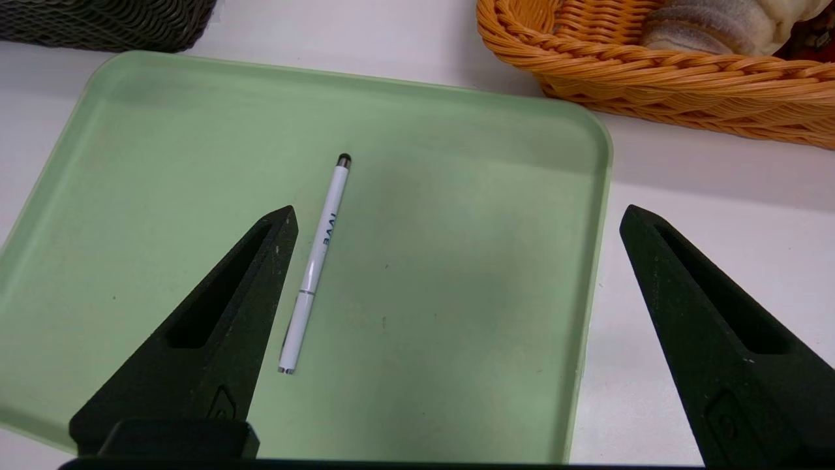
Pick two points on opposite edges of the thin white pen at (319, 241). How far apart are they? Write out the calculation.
True span ≈ 14.1 cm
Opposite edges: (284, 372), (344, 153)
Span in pixels = √((344 - 284)² + (372 - 153)²) = 227 px
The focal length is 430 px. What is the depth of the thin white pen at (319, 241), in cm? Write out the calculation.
Depth = focal length · true span / span in pixels = 430 · 14.1 / 227 = 26.7 cm
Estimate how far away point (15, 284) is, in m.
0.289
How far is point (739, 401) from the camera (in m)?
0.076
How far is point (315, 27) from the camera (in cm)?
34.8
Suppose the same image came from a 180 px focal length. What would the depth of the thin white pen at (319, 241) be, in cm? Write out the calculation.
Depth = focal length · true span / span in pixels = 180 · 14.1 / 227 = 11.2 cm
